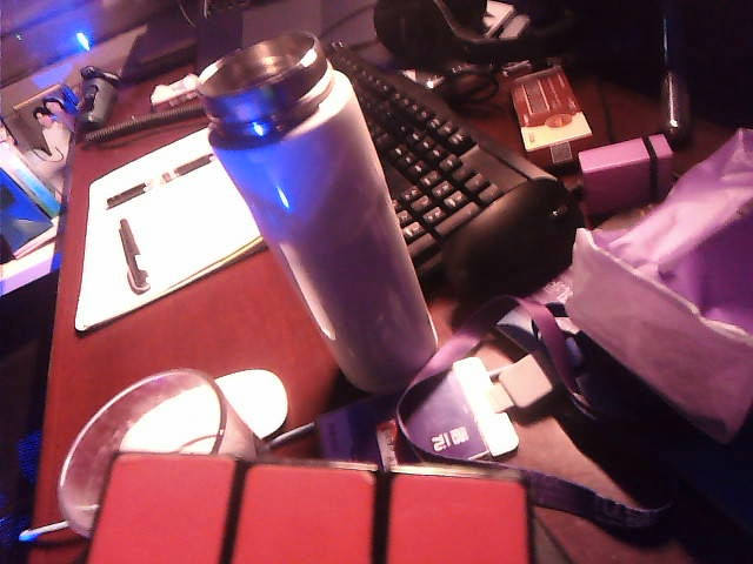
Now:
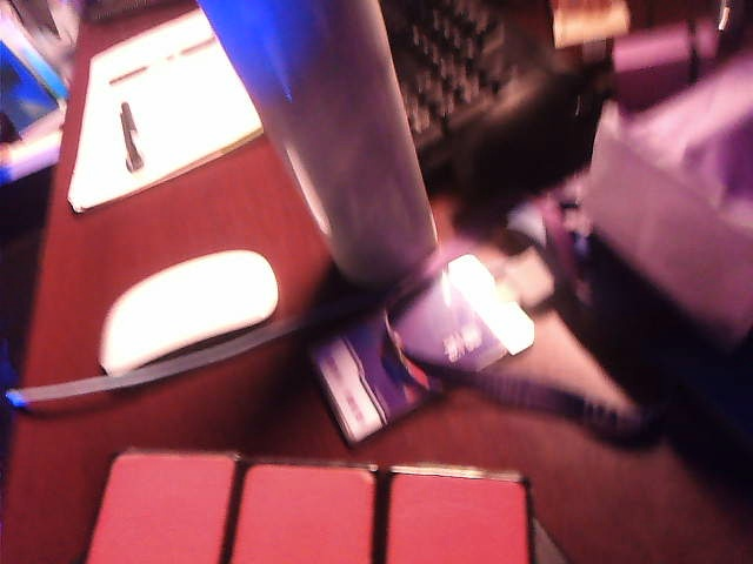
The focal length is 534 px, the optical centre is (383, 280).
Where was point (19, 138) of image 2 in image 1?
[14, 258]
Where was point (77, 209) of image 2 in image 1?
[81, 329]
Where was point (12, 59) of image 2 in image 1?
[8, 180]
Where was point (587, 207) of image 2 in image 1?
[575, 311]
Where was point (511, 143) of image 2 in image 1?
[497, 248]
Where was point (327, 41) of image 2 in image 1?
[330, 187]
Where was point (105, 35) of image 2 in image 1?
[101, 155]
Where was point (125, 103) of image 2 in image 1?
[123, 220]
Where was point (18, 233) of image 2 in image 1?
[11, 346]
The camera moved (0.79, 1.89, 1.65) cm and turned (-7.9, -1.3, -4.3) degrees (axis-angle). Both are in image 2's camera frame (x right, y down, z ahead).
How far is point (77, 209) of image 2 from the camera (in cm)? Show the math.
Match in image 1: (81, 329)
Lens distortion: small
Corrected for the turn = (81, 329) rotated by (7.9, 1.3, 4.3) degrees = (97, 233)
Shift in y = 233 - 209 = 24 px
Pixels from centre = 233 - 280 = -47 px
Depth = (focal length * move down - pixels from centre * move ahead) / shift = (534 * 1.89 - (-47) * 1.65) / 24 = (1009.26 - (-77.55)) / 24 = 1086.81 / 24 = 45.3 cm
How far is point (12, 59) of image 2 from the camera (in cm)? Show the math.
Match in image 1: (8, 180)
Lens distortion: small
Corrected for the turn = (8, 180) rotated by (7.9, 1.3, 4.3) degrees = (23, 75)
Shift in y = 75 - 59 = 16 px
Pixels from centre = 75 - 280 = -205 px
Depth = (focal length * move down - pixels from centre * move ahead) / shift = (534 * 1.89 - (-205) * 1.65) / 16 = (1009.26 - (-338.25)) / 16 = 1347.51 / 16 = 84.2 cm
